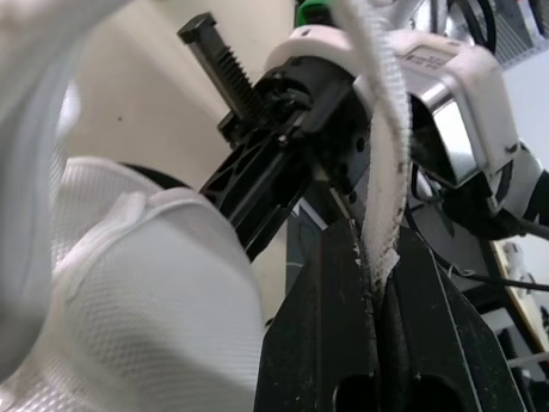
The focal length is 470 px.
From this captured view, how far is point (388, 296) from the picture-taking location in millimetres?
67

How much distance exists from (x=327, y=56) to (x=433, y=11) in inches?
2.73

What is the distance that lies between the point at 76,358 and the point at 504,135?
0.138 metres

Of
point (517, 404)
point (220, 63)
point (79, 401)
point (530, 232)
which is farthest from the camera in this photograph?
point (530, 232)

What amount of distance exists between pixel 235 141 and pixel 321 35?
0.186 ft

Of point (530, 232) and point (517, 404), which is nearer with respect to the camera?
point (517, 404)

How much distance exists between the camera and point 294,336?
0.064 m

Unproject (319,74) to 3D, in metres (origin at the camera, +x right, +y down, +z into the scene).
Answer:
(0.018, -0.053, 0.188)

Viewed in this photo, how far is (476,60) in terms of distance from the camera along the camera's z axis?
13.9cm

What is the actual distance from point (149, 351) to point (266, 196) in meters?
0.099

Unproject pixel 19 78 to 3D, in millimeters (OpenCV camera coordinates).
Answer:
(-34, -17, 66)

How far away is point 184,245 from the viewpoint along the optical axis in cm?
12.6

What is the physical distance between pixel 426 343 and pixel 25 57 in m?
0.065

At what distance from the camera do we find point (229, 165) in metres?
0.194

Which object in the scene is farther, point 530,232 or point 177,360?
point 530,232

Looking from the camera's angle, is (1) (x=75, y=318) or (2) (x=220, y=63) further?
(2) (x=220, y=63)

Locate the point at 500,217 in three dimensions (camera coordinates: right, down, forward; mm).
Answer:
(166, 9, 333)

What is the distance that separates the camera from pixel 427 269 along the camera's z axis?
0.069 meters

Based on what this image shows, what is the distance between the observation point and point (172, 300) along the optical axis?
0.106 metres

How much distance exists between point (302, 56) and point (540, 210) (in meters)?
0.232

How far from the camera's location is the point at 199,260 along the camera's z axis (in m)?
0.126

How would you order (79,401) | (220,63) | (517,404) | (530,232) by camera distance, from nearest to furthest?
(517,404), (79,401), (220,63), (530,232)

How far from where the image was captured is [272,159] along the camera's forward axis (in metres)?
0.185
